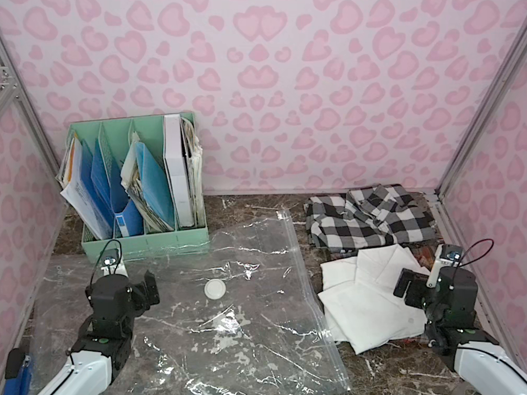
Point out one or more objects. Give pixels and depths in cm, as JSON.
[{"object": "black white plaid shirt", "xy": [398, 211], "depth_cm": 114.8}, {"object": "white binder", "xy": [174, 149], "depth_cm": 96.5}]
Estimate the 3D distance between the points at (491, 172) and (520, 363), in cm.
48.9
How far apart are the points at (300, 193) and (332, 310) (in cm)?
43.5
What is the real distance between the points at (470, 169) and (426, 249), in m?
0.299
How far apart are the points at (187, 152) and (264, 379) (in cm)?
55.5
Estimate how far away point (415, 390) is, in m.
0.853
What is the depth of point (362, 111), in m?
1.068
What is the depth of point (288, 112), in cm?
107.3
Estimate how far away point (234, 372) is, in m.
0.877
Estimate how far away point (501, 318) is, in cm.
101.1
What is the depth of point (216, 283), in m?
1.009
